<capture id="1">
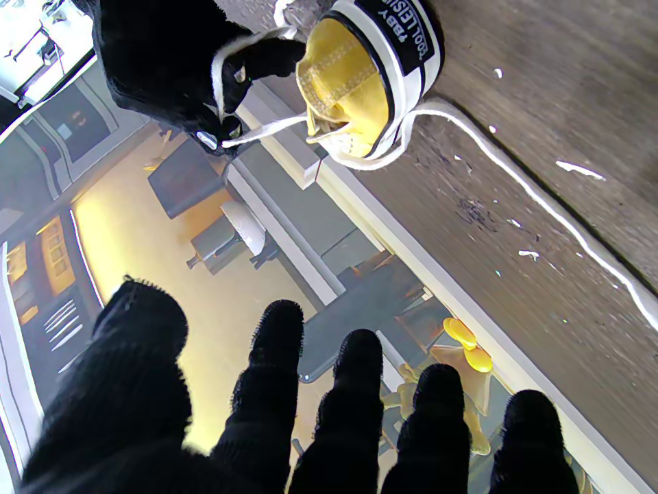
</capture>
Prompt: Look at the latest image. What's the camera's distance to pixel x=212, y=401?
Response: 62.3 cm

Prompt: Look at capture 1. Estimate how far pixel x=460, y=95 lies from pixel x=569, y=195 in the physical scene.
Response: 8.2 cm

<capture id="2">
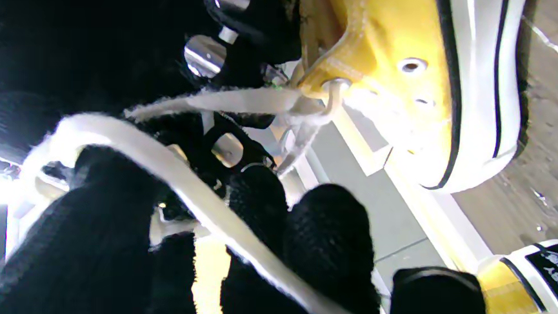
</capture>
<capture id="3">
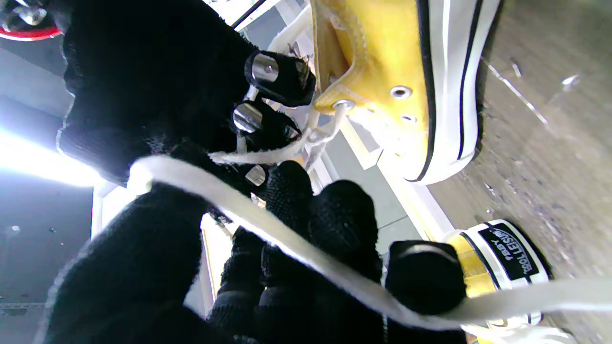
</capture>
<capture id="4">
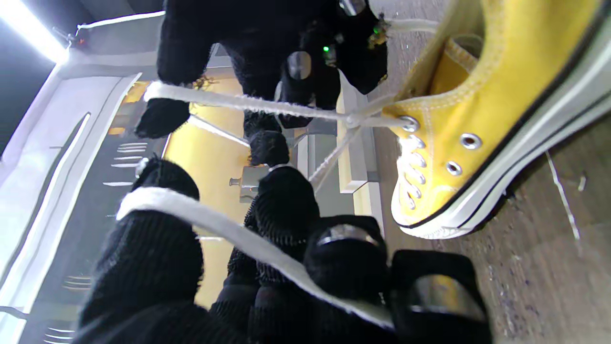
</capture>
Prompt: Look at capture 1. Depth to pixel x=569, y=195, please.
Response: 19.5 cm

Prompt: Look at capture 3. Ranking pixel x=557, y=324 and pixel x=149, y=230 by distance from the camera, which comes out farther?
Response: Pixel x=557, y=324

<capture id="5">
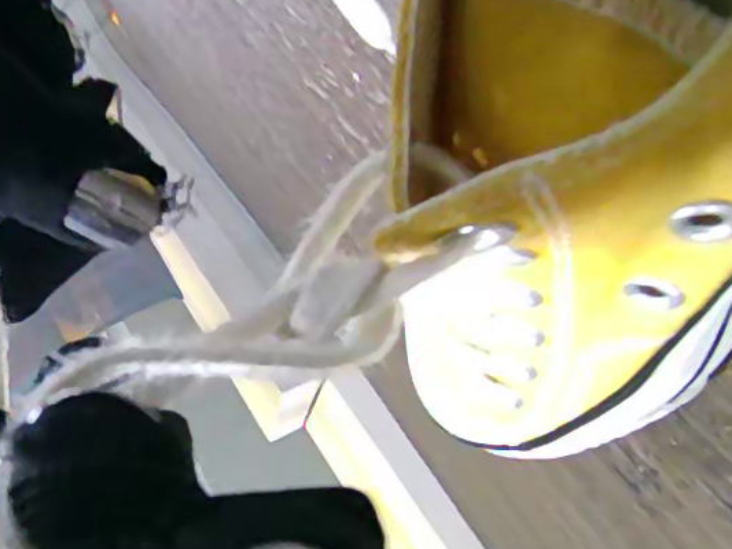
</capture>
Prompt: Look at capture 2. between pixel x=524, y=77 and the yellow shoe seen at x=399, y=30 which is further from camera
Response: Pixel x=524, y=77

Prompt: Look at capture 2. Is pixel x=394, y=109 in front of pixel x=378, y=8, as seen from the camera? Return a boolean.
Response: False

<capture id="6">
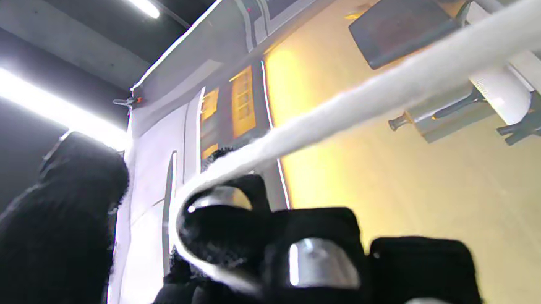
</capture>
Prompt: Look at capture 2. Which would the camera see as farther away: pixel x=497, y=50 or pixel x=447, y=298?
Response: Pixel x=497, y=50

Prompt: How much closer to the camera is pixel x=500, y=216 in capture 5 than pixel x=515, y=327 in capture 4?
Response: 3.3 cm

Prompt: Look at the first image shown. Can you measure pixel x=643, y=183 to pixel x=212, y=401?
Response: 64.2 cm

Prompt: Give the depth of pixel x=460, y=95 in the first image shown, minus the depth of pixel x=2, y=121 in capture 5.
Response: 12.2 cm

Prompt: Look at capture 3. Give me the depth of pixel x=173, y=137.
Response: 13.5 cm

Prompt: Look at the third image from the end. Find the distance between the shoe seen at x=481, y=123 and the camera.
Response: 10.7 cm

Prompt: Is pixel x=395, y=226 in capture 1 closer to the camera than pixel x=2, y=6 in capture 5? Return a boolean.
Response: False

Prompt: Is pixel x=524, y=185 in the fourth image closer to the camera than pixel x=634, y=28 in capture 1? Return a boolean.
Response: False

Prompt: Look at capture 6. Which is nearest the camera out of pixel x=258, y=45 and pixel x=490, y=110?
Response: Pixel x=490, y=110

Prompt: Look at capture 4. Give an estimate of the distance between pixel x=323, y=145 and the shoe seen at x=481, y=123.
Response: 55.3 cm

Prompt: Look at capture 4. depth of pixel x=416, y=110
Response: 12.1 cm

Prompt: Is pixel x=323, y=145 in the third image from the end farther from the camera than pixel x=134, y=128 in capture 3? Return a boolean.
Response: True

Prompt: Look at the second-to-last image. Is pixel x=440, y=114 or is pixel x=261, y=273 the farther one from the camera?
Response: Pixel x=261, y=273

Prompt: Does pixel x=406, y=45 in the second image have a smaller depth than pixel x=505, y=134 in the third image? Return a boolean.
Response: True

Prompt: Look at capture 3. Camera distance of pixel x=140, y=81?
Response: 12.1 cm

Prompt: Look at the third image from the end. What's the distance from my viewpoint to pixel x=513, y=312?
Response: 15.0 cm

